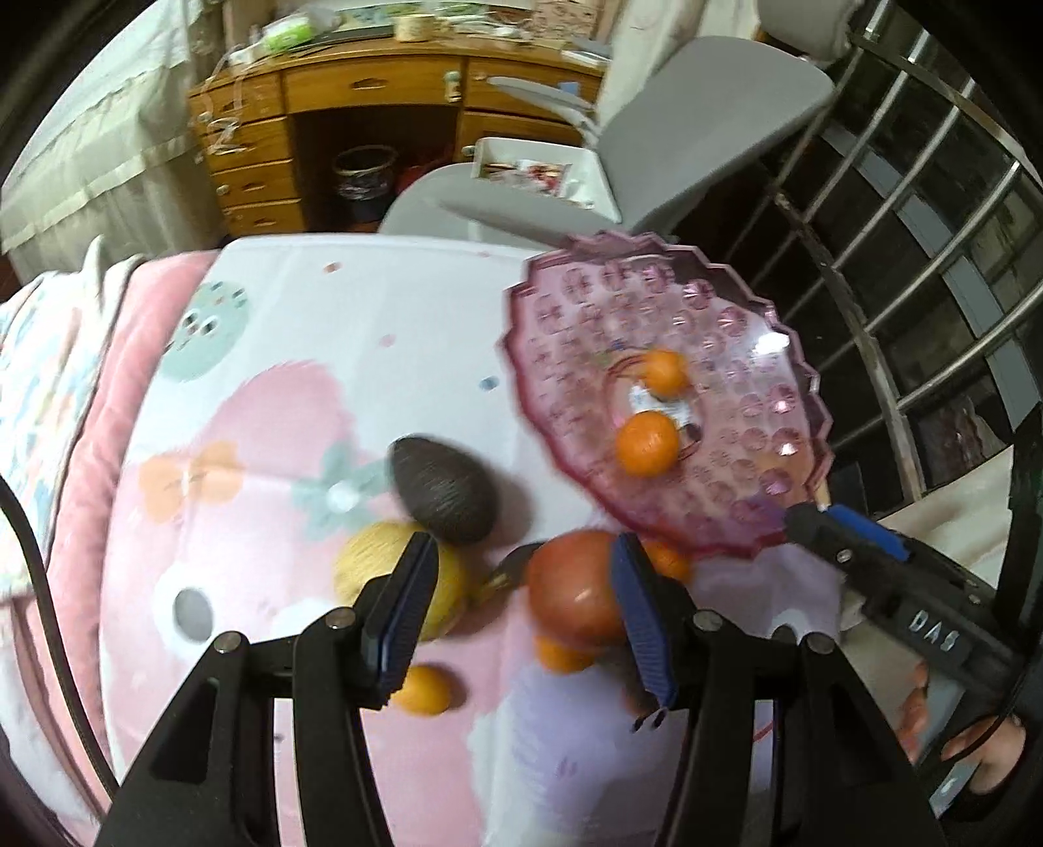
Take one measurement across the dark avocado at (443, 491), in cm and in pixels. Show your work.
True span: about 7.0 cm
Edge pixels: (390, 465), (497, 518)
Span in pixels = sqrt((497 - 390)^2 + (518 - 465)^2) = 119 px
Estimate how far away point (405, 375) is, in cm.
29.5
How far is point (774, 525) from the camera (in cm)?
22.3
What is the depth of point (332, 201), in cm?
114.6
